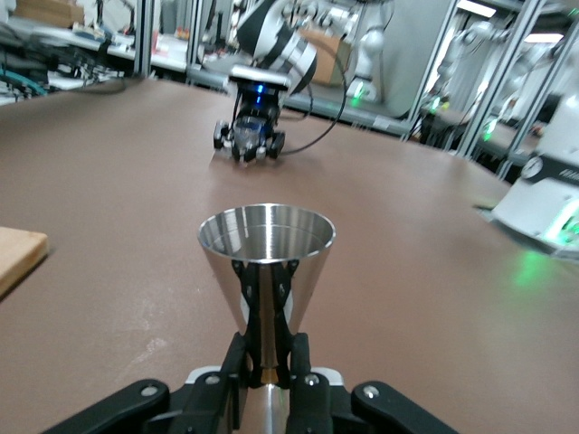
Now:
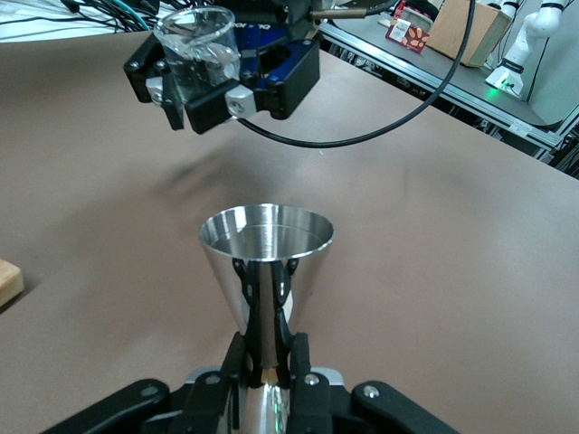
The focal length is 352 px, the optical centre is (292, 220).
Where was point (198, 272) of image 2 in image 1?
[165, 230]
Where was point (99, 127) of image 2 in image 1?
[46, 164]
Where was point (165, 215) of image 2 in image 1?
[126, 205]
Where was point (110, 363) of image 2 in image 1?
[128, 277]
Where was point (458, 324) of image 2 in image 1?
[351, 230]
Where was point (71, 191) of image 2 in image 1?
[49, 202]
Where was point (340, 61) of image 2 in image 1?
[222, 97]
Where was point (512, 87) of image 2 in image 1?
[368, 94]
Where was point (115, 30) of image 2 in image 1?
[18, 100]
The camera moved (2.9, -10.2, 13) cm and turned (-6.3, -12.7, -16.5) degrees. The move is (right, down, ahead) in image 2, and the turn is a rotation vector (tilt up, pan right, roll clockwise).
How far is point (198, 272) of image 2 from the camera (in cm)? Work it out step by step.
In image 1: (165, 230)
Lens distortion: small
With the camera's turn undone = (165, 230) rotated by (6.3, 12.7, 16.5) degrees = (254, 168)
Shift in y = 168 - 272 = -104 px
Pixels from centre = 168 - 220 = -52 px
Depth = (focal length × move down - pixels from centre × move ahead) / shift = (352 × (-10.2) - (-52) × 13) / (-104) = (-3590.4 - (-676)) / (-104) = -2914.4 / (-104) = 28.0 cm
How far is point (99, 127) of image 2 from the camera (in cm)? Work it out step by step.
In image 1: (46, 164)
Lens distortion: small
With the camera's turn undone = (46, 164) rotated by (6.3, 12.7, 16.5) degrees = (170, 80)
Shift in x = 170 - 99 = 71 px
Pixels from centre = 170 - 292 = -122 px
Depth = (focal length × move right - pixels from centre × move ahead) / shift = (352 × 2.9 - (-122) × 13) / 71 = (1020.8 - (-1586)) / 71 = 2606.8 / 71 = 36.7 cm
